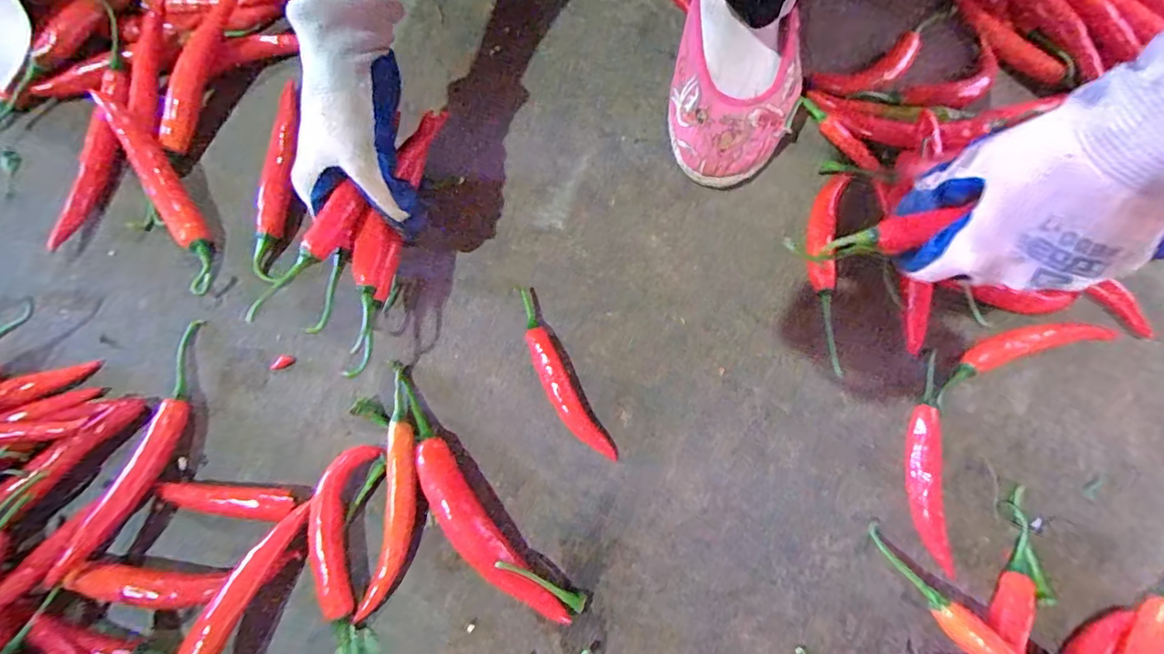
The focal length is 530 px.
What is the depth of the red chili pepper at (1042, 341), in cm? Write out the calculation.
Edge pixels: (959, 363), (1101, 326)
Real size: about 10.1 cm
Size in pixels = sqrt((1101 - 959)^2 + (363 - 326)^2) = 147 px
Depth = focal length * real size / size in pixels = 530 * 10.1 / 147 = 36.4 cm
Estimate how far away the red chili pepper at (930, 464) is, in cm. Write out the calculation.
Edge pixels: (928, 352), (947, 577)
Real size: about 14.7 cm
Size in pixels = sqrt((947 - 928)^2 + (577 - 352)^2) = 226 px
Depth = focal length * real size / size in pixels = 530 * 14.7 / 226 = 34.5 cm
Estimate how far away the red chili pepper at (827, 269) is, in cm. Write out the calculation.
Edge pixels: (843, 174), (834, 373)
Real size: about 14.4 cm
Size in pixels = sqrt((843 - 834)^2 + (373 - 174)^2) = 199 px
Depth = focal length * real size / size in pixels = 530 * 14.4 / 199 = 38.4 cm
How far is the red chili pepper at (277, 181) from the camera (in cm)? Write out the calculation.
Edge pixels: (284, 86), (269, 281)
Real size: about 14.6 cm
Size in pixels = sqrt((284 - 269)^2 + (281 - 86)^2) = 196 px
Depth = focal length * real size / size in pixels = 530 * 14.6 / 196 = 39.5 cm
